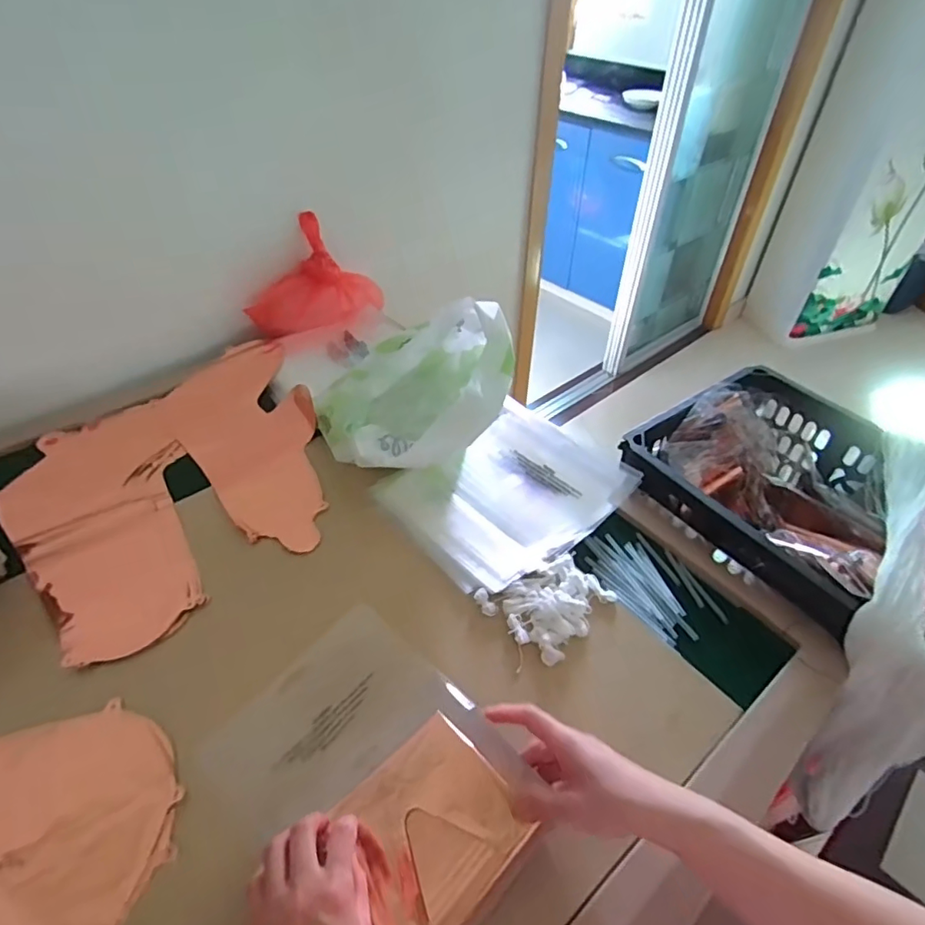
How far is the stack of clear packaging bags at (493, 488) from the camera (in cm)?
69.8
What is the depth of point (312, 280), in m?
0.907
